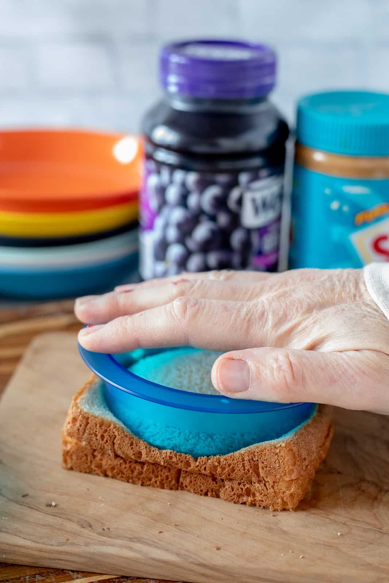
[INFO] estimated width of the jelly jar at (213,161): 8 cm.
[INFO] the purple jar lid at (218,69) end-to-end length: 7 cm.
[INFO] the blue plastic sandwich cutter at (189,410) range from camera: 45 cm.
